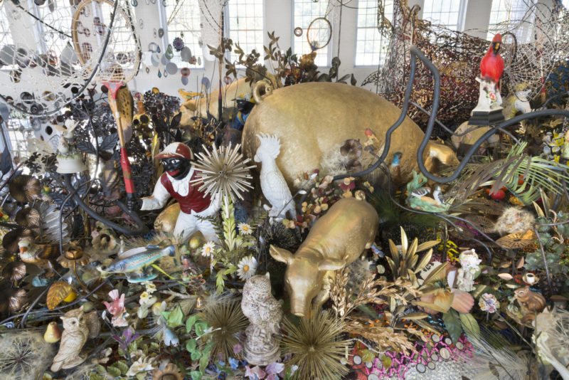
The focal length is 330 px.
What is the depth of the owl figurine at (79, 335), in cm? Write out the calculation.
Opposite edges: (83, 306), (71, 368)
Physical span ~ 15.4 cm
Apparent span = sqrt((83 - 71)**2 + (368 - 306)**2) = 63 px
Depth = focal length * physical span / apparent span = 330 * 15.4 / 63 = 80.7 cm
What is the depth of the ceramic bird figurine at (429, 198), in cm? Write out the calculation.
Opposite edges: (406, 204), (450, 204)
Physical span ~ 13.1 cm
Apparent span = 450 - 406 = 44 px
Depth = focal length * physical span / apparent span = 330 * 13.1 / 44 = 98.2 cm
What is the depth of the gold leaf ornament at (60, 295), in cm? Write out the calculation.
Opposite edges: (68, 283), (46, 306)
Physical span ~ 8.6 cm
Apparent span = sqrt((68 - 46)**2 + (306 - 283)**2) = 32 px
Depth = focal length * physical span / apparent span = 330 * 8.6 / 32 = 88.7 cm
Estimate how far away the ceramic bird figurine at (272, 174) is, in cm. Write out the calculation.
Opposite edges: (263, 132), (283, 219)
Physical span ~ 28.9 cm
Apparent span = sqrt((283 - 263)**2 + (219 - 132)**2) = 89 px
Depth = focal length * physical span / apparent span = 330 * 28.9 / 89 = 107.2 cm
